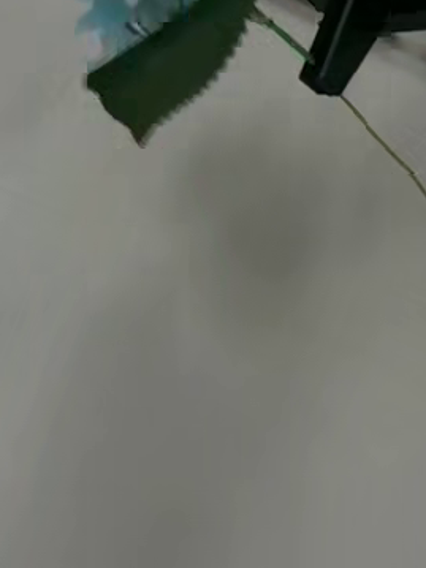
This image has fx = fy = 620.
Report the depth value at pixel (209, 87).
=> 59.3 cm.
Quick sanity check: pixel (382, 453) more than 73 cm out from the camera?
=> Nope.
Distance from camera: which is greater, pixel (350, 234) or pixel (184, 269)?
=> Pixel (350, 234).
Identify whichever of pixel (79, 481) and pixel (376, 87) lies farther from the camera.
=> Pixel (376, 87).
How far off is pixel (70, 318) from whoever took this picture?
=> 41.7 cm.
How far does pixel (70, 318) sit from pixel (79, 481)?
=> 10.8 cm.
